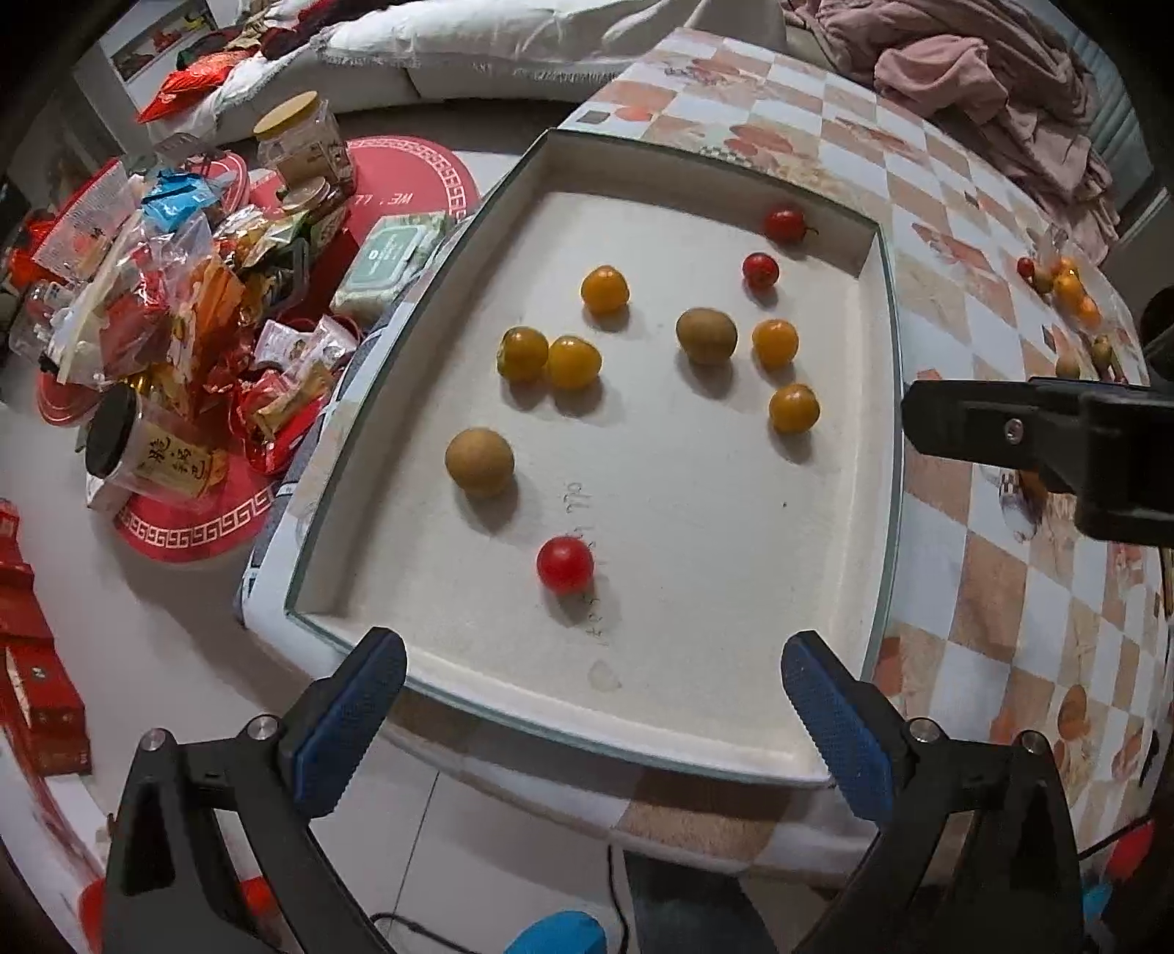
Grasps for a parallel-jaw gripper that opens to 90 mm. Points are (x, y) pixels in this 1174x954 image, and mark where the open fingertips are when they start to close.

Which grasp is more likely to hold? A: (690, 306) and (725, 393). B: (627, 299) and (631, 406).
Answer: A

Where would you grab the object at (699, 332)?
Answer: [[695, 300], [716, 404]]

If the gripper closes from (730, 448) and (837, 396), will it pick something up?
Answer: Yes

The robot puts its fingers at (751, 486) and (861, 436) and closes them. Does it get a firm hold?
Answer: No

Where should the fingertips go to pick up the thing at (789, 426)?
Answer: [[753, 385], [822, 451]]

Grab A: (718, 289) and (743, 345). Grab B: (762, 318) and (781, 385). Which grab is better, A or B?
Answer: B

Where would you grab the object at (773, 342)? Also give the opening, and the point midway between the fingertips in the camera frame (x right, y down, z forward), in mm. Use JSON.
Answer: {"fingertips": [[754, 321], [777, 382]], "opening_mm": 35, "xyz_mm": [82, -71, 194]}

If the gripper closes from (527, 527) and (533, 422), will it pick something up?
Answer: No

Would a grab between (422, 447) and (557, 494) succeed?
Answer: Yes

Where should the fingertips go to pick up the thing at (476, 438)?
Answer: [[438, 503], [535, 438]]

